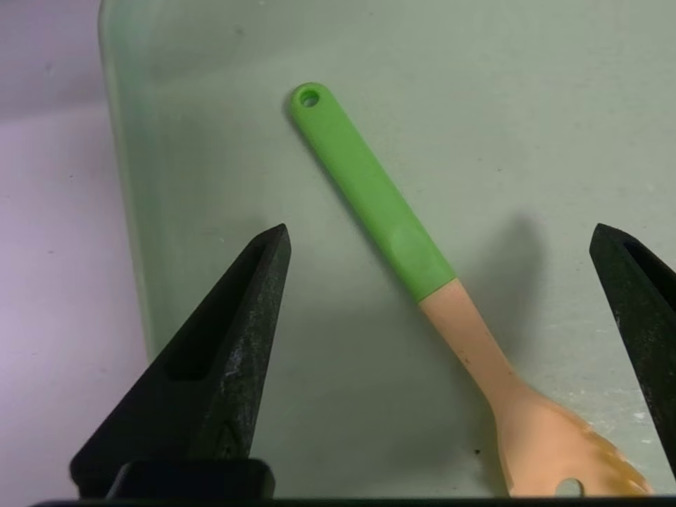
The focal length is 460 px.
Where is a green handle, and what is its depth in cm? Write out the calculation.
Location: (374, 198)
Opposite edges: (298, 87), (436, 289)
Size in the image = sqrt((436 - 298)^2 + (289 - 87)^2) = 245 px
Physical size: about 8.0 cm
Depth = focal length * physical size / size in the image = 460 * 8.0 / 245 = 15.0 cm
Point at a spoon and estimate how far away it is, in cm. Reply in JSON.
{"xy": [553, 451], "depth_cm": 13.9}
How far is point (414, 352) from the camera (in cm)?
14.9
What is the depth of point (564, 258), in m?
0.152
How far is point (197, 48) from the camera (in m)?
0.156
